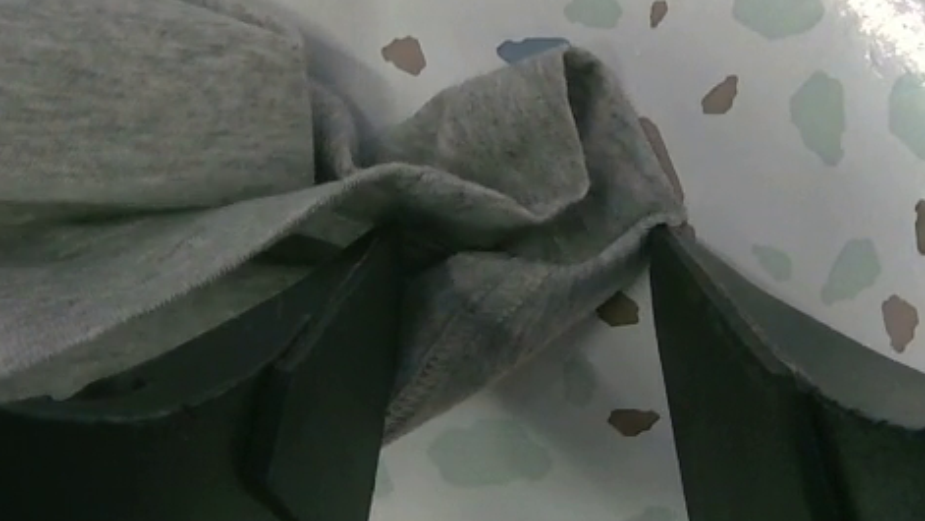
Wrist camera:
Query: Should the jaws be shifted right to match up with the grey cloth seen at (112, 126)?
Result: nope
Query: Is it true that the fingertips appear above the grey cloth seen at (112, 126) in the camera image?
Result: nope
